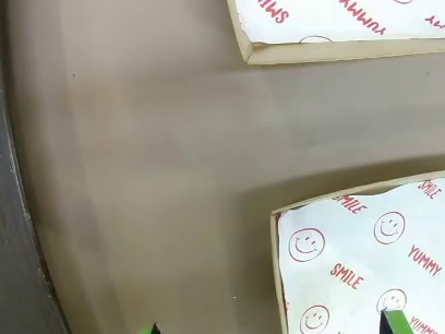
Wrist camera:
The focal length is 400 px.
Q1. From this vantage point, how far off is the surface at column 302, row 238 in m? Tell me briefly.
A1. 0.179 m.

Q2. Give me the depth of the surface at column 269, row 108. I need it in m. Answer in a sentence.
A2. The surface at column 269, row 108 sits about 0.175 m away.

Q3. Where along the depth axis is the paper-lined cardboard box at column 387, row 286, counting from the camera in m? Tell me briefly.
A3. 0.190 m from the camera.

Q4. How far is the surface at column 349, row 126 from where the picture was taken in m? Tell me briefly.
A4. 0.177 m from the camera.

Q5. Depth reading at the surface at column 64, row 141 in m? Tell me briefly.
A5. Depth: 0.175 m.

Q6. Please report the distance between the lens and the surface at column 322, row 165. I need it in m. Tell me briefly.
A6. About 0.180 m from the camera.

